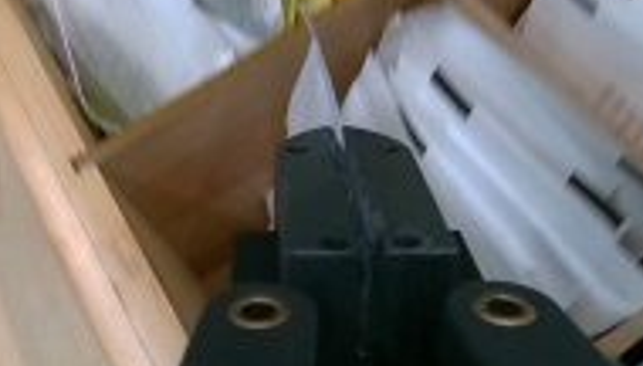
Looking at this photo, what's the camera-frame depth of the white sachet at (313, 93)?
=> 13.4 cm
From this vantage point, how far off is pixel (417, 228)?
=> 8.3 cm
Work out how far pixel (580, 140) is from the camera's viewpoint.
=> 11.4 cm
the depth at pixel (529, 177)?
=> 11.7 cm
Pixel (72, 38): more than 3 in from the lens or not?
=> yes
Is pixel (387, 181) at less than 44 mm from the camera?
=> no
